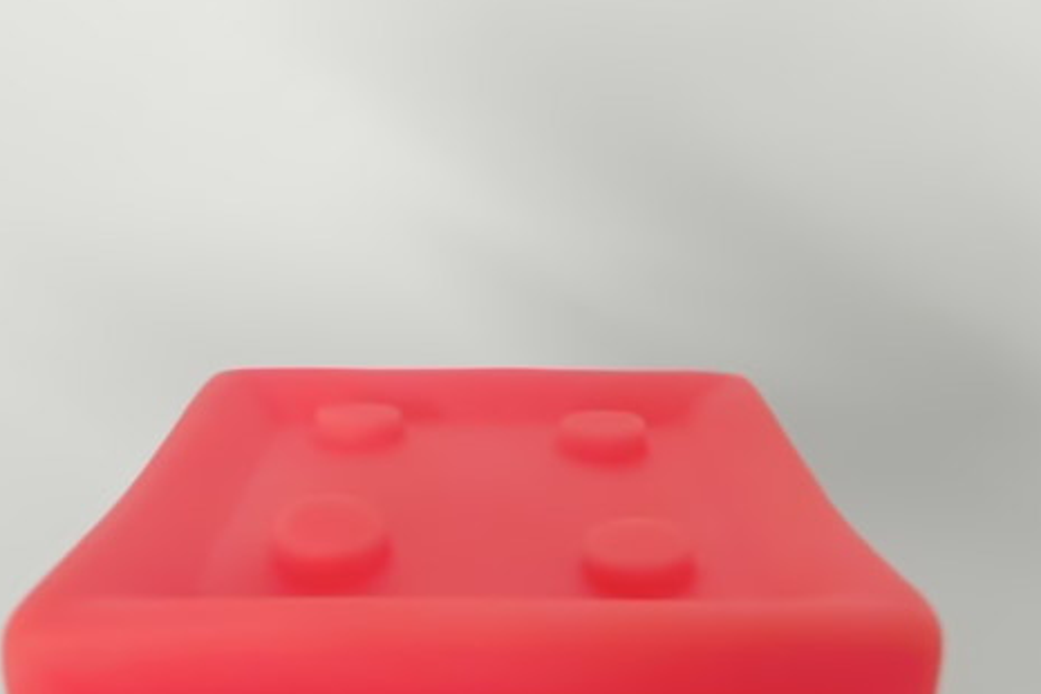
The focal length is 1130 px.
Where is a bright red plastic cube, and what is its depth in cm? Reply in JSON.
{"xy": [421, 652], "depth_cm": 6.7}
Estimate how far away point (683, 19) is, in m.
0.239
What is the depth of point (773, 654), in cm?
6.9
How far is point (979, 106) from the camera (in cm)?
24.4
